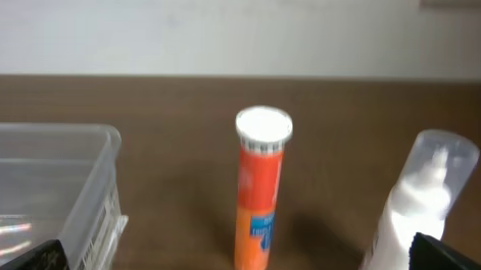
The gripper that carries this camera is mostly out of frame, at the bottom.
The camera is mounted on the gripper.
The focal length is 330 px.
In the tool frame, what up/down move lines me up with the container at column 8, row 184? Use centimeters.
down 8.8

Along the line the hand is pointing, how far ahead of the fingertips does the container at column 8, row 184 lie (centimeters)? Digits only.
17.3

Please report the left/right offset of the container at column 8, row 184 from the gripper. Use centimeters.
left 19.2

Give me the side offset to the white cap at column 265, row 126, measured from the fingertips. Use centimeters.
right 2.3

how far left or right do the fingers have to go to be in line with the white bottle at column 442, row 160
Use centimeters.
right 11.6

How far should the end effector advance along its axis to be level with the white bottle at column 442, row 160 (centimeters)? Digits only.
8.4

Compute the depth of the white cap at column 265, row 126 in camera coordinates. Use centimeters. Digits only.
19.4

